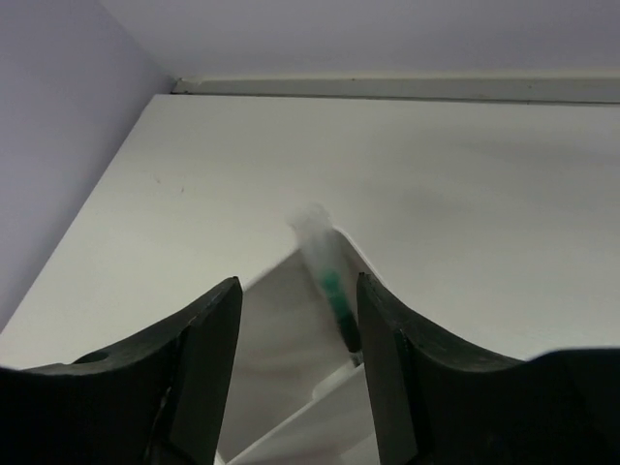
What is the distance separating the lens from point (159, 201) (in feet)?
1.452

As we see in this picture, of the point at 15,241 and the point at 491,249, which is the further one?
the point at 15,241

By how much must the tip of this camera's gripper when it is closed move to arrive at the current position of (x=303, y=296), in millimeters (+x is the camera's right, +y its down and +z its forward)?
(2, 9, 25)

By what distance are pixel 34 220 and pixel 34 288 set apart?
0.292 ft

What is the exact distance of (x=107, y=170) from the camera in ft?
1.753

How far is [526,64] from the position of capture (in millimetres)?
308

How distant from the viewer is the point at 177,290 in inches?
14.40

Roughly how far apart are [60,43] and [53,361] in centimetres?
38.8

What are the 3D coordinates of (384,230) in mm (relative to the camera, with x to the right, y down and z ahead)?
(55, -4, 293)

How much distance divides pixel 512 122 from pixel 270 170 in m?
0.216

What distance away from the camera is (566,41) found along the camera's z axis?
11.08 inches

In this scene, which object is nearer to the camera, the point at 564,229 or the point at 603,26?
the point at 564,229

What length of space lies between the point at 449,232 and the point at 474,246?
0.064 feet

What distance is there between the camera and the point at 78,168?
527mm

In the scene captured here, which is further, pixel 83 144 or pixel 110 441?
pixel 83 144

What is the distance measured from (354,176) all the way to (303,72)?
18.5cm

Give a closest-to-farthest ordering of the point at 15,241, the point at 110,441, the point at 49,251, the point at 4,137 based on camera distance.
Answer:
the point at 110,441
the point at 4,137
the point at 15,241
the point at 49,251

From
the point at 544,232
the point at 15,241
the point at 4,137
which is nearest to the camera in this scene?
the point at 544,232

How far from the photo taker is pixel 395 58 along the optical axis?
14.37 inches

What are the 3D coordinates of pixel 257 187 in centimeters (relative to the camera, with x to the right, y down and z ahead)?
(-5.4, -4.7, 37.9)

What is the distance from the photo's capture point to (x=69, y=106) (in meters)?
0.500

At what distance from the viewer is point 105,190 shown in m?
0.511

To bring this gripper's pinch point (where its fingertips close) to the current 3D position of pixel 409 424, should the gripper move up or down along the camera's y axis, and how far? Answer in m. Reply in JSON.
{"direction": "down", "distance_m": 0.020}

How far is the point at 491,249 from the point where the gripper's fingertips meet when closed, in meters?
0.160

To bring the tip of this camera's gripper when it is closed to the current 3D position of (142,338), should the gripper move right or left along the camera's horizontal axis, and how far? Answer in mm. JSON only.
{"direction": "left", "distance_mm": 34}

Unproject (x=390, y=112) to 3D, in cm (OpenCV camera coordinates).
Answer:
(7.1, -11.0, 34.4)
